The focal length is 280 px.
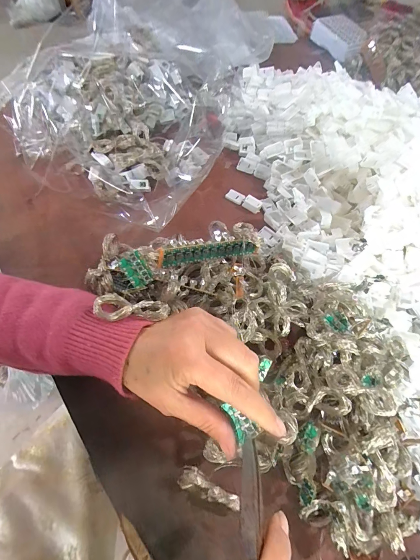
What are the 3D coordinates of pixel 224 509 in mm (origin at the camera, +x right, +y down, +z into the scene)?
(13, 195, 236)

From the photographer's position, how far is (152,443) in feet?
0.852

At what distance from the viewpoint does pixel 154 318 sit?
23.4cm

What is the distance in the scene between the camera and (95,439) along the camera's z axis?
260 millimetres

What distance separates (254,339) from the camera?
28.6 centimetres

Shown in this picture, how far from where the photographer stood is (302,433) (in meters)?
0.244

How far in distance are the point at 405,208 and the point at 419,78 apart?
40.0 cm

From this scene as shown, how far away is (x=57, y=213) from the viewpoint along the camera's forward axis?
0.390 m

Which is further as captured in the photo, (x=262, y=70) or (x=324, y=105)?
(x=262, y=70)

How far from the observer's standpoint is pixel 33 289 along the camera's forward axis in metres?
0.262

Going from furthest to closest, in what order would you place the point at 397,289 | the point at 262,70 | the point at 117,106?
1. the point at 262,70
2. the point at 117,106
3. the point at 397,289

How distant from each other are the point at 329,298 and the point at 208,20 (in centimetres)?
58.9

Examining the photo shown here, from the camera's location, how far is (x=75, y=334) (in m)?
0.224

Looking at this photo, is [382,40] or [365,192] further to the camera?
[382,40]

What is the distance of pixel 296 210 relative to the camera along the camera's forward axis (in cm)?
37.6

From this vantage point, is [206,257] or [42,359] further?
[206,257]

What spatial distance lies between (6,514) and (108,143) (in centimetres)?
49.4

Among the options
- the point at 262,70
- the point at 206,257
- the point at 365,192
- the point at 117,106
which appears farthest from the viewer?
the point at 262,70

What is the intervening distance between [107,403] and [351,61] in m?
0.709

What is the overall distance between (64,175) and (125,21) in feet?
1.066

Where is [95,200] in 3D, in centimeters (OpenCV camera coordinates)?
(-16.3, -11.3, 39.4)

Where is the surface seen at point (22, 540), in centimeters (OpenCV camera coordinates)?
(-22.1, 30.7, 32.7)

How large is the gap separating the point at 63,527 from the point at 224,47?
75.5 centimetres
